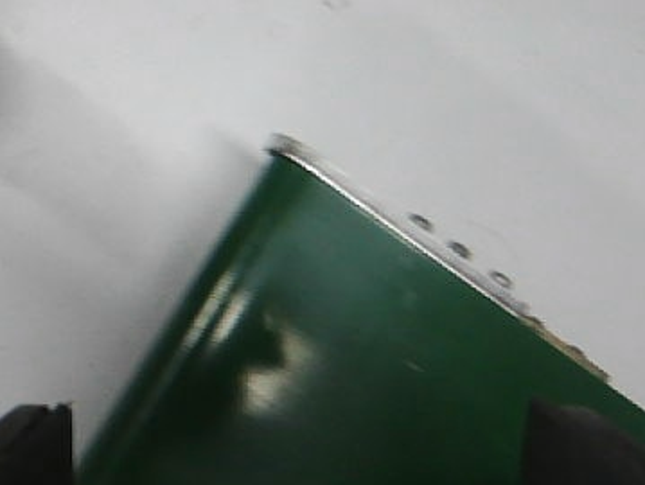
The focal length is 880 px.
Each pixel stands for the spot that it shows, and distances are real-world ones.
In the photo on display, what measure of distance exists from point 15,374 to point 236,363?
0.094m

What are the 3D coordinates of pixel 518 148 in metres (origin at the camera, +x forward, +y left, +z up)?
(0.321, -0.071, 0.034)

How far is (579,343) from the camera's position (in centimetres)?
32.7

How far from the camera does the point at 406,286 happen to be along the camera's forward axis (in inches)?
9.34

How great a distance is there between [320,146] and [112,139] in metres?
0.070

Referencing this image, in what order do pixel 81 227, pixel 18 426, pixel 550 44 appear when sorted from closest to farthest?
pixel 18 426 → pixel 81 227 → pixel 550 44

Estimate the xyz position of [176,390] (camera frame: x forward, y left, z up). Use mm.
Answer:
(224, 37, -38)

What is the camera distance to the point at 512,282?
12.64 inches

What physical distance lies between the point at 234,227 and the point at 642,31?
187 millimetres

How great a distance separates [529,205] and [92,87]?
0.158 metres

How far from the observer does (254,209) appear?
0.235 m

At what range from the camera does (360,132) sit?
308mm

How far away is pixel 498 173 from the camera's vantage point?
320 mm

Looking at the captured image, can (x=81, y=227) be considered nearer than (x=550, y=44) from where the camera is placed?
Yes

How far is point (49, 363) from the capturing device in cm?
28.3

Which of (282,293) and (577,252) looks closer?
(282,293)

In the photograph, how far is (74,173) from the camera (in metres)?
0.285

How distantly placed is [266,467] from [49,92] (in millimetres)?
140

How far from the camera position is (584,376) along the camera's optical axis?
0.818 feet

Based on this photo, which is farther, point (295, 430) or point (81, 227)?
point (81, 227)

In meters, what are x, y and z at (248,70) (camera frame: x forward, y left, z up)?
(0.299, 0.025, 0.058)

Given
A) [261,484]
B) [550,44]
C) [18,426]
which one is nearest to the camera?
[18,426]

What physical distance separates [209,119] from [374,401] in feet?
0.378
